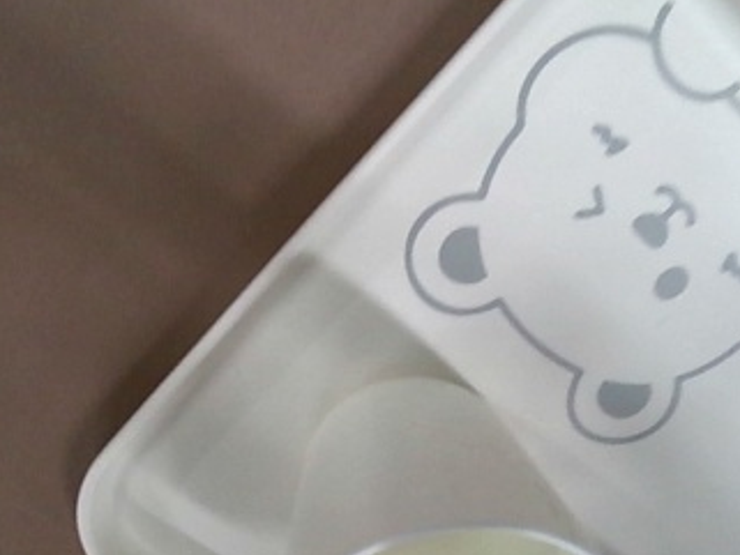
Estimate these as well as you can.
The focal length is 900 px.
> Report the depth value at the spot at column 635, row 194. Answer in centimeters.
Roughly 22.5 centimeters.
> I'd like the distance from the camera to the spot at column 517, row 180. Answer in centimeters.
22.1 centimeters from the camera.
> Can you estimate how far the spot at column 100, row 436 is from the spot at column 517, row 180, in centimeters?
Around 12.9 centimeters, point to point.
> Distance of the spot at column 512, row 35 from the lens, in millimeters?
About 209 millimeters.
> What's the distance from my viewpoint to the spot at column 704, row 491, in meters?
0.258 meters from the camera.
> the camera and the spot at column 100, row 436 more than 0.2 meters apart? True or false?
True
